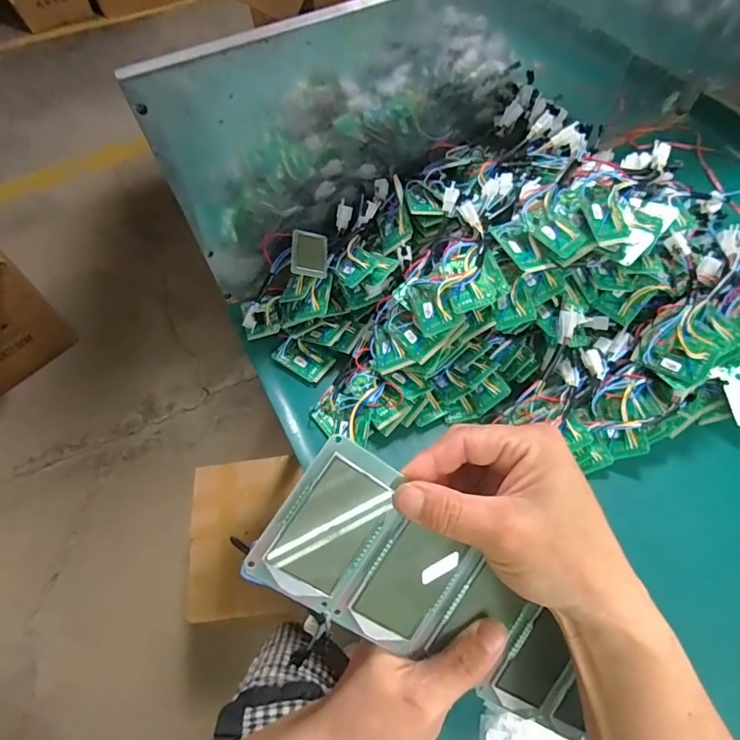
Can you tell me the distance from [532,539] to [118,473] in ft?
5.043

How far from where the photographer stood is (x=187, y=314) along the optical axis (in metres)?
1.698

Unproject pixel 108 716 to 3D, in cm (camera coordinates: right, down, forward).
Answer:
(-60.4, 80.2, 109.9)

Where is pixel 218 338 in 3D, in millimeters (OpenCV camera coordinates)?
(-524, -109, 1645)

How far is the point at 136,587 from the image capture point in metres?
1.275

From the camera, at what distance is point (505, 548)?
19.9cm

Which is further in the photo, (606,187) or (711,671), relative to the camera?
(606,187)

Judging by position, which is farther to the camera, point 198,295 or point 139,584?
point 198,295

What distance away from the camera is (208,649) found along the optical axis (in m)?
1.120

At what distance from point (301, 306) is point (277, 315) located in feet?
0.216

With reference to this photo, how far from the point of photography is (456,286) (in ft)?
1.863

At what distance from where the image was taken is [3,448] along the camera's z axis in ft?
4.986

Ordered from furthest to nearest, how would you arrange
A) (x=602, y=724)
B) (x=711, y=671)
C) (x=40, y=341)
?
(x=40, y=341) > (x=711, y=671) > (x=602, y=724)

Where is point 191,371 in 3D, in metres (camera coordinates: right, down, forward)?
(-0.615, 0.005, 1.639)

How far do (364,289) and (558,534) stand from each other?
0.486 meters

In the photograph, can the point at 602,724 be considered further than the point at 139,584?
No

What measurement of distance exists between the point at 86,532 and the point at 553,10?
1731 millimetres

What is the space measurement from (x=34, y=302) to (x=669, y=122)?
5.907 ft

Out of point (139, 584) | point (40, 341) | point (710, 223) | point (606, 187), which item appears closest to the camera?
point (606, 187)

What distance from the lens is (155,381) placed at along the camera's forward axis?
5.334 ft

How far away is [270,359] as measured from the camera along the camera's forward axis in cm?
67.9

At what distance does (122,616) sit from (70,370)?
2.845 feet

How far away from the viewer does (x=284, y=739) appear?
0.242 meters
